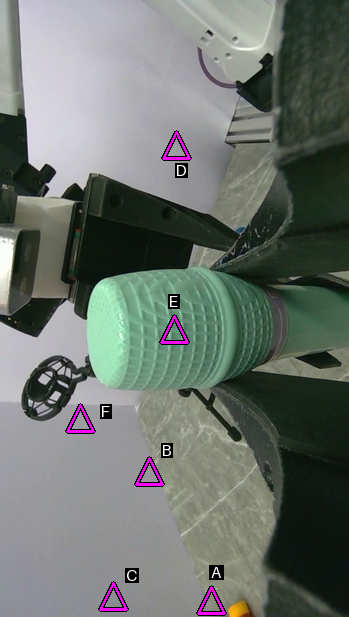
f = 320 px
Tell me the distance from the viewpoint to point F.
30.4 inches
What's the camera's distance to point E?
3.6 inches
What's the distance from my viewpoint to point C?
18.4 inches
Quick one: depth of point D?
25.4 inches
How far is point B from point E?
27.6 inches
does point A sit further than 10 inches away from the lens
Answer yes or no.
yes
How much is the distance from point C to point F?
14.7 inches
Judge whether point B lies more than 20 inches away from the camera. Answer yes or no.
yes
